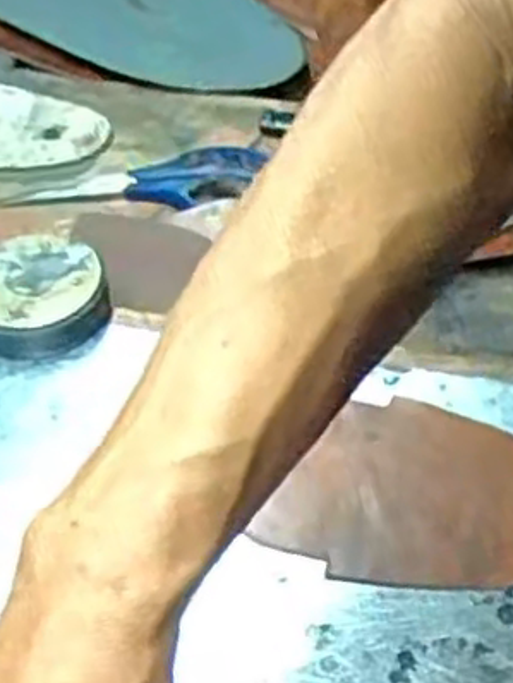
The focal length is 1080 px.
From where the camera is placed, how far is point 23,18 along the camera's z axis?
882 mm

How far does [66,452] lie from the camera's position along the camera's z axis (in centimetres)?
53.5

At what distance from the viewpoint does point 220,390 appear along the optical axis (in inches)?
12.51

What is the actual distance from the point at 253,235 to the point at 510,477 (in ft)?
0.712

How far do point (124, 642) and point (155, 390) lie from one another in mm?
76

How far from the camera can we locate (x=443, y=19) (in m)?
0.332

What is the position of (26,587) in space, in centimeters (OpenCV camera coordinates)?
(-6.8, 7.2, 31.1)

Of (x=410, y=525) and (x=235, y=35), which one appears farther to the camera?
(x=235, y=35)

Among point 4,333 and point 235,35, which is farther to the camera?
point 235,35

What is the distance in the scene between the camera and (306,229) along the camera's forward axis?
0.331 m

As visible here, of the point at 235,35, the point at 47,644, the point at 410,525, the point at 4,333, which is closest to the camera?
the point at 47,644

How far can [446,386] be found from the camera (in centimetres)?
53.3

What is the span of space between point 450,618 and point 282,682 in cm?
7.6

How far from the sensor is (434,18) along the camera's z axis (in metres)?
0.334

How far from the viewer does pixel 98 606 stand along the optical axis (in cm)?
29.6

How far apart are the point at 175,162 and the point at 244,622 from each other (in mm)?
377

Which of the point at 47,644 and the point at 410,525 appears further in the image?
the point at 410,525

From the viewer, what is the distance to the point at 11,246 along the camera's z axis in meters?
0.598

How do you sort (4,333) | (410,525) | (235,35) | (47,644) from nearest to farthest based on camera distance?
(47,644) → (410,525) → (4,333) → (235,35)

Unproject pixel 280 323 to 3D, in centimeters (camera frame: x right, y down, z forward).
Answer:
(0.7, -0.5, 32.2)

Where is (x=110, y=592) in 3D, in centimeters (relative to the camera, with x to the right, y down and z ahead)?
(-4.1, 7.0, 29.7)

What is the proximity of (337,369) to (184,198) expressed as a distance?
0.385 meters
